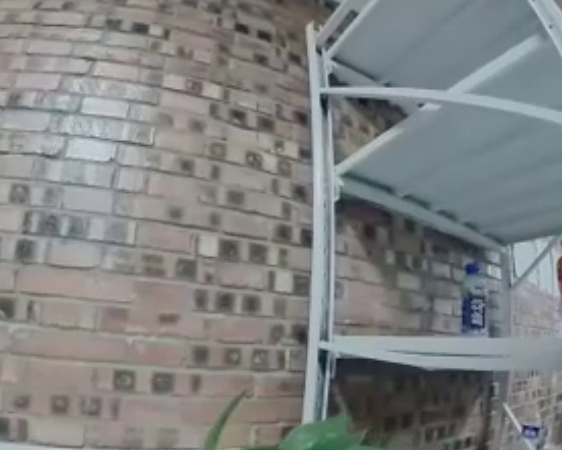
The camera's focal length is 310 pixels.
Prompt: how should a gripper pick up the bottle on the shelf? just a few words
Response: gently, around its middle, kept upright

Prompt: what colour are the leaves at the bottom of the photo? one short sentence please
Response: the leaves are green.

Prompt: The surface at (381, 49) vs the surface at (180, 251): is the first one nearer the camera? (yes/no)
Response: no

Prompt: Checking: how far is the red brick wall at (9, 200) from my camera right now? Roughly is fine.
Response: Roughly 49 cm.

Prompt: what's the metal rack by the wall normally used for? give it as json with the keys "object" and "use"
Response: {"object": "metal rack", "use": "storing things on shelves"}

